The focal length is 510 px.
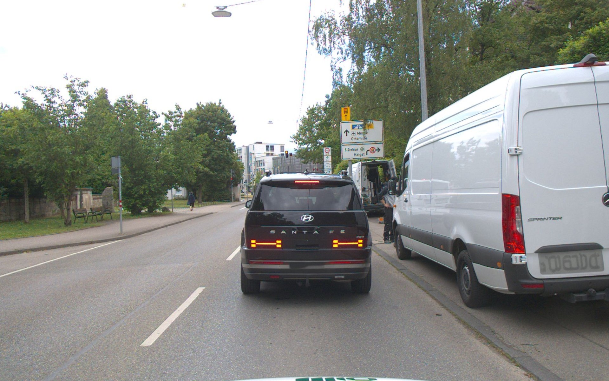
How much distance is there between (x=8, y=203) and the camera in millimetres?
29168

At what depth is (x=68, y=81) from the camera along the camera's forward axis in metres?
22.5

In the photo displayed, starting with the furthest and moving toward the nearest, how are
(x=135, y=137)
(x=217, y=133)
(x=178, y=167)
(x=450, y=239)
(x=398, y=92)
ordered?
(x=217, y=133), (x=178, y=167), (x=135, y=137), (x=398, y=92), (x=450, y=239)

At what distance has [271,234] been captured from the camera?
6.75m

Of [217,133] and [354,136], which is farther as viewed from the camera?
[217,133]

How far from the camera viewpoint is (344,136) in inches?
952

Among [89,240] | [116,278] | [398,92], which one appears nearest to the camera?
[116,278]

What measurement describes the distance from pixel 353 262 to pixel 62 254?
11.3 metres

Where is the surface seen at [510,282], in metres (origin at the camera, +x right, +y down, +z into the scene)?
(2.08, 0.93, 5.31)

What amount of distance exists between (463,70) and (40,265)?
15438 mm

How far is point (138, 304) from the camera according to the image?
6918 millimetres

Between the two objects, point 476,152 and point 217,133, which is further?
point 217,133

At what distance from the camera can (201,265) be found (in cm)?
1024

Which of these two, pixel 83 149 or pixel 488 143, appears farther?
pixel 83 149

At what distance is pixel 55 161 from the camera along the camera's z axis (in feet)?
75.7

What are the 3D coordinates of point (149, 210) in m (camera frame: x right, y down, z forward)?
(-11.59, 1.57, 37.09)

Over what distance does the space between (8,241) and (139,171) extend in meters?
15.6

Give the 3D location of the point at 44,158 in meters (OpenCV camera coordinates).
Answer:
(-11.25, -1.15, 21.72)

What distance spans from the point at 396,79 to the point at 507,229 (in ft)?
54.5

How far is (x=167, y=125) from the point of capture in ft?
110

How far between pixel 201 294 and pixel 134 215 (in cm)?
2811

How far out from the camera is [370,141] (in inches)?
946

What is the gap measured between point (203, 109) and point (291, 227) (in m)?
56.3
